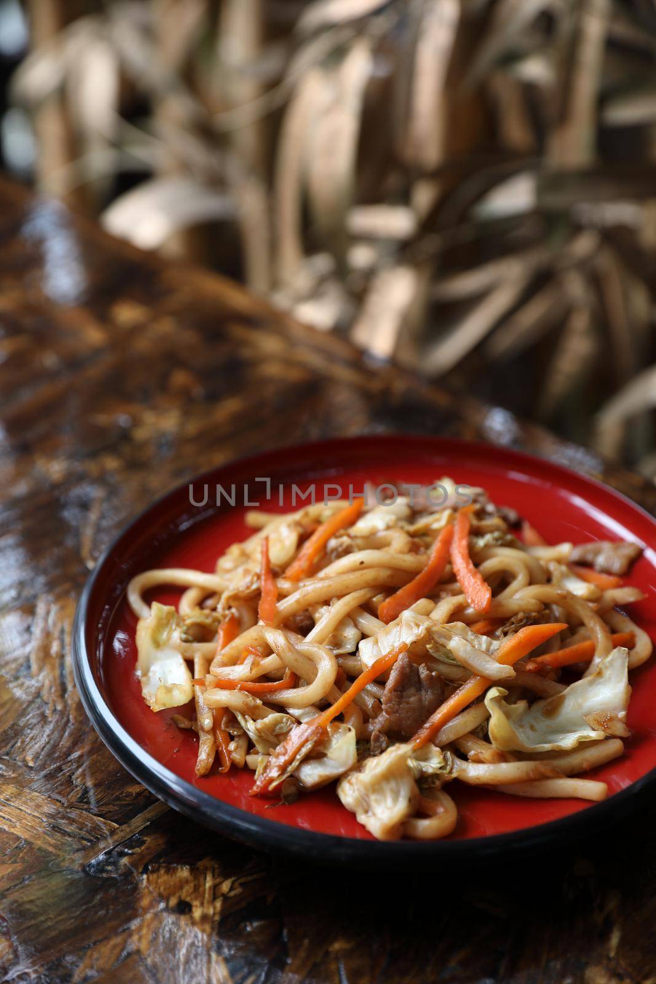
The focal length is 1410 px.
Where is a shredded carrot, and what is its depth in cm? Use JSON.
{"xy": [318, 726], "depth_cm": 49.1}
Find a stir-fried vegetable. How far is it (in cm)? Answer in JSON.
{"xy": [483, 683], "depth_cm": 50.4}
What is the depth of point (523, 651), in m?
0.510
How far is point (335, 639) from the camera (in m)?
0.539
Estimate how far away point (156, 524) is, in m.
0.615
